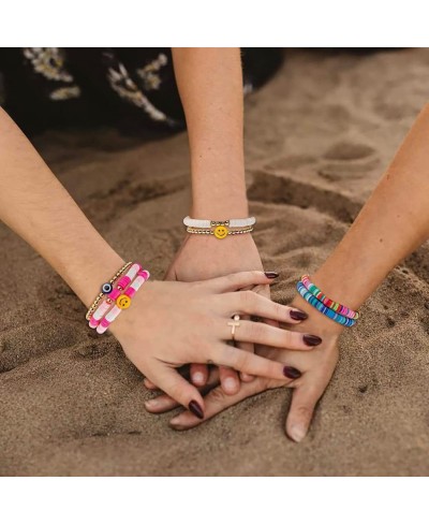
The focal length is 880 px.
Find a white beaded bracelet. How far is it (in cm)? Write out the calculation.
Location: (215, 222)
Edges: (183, 222), (255, 221)
Apparent span = √((255 − 183)² + (222 − 221)²) = 72 px
Physical span ≈ 6.4 cm
Depth = focal length × physical span / apparent span = 880 × 6.4 / 72 = 78.2 cm
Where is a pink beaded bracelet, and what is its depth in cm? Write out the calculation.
Location: (118, 297)
Edges: (93, 328), (141, 266)
Apparent span = √((141 − 93)² + (328 − 266)²) = 78 px
Physical span ≈ 6.3 cm
Depth = focal length × physical span / apparent span = 880 × 6.3 / 78 = 71.1 cm
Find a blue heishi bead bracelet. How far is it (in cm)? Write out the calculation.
Location: (323, 306)
Edges: (296, 287), (350, 326)
Apparent span = √((350 − 296)² + (326 − 287)²) = 67 px
Physical span ≈ 5.4 cm
Depth = focal length × physical span / apparent span = 880 × 5.4 / 67 = 70.9 cm
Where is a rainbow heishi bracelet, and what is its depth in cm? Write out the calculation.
Location: (323, 306)
Edges: (297, 282), (354, 323)
Apparent span = √((354 − 297)² + (323 − 282)²) = 70 px
Physical span ≈ 5.7 cm
Depth = focal length × physical span / apparent span = 880 × 5.7 / 70 = 71.7 cm
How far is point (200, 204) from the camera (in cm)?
79.8
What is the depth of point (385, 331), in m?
0.75
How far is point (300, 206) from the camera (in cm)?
94.6
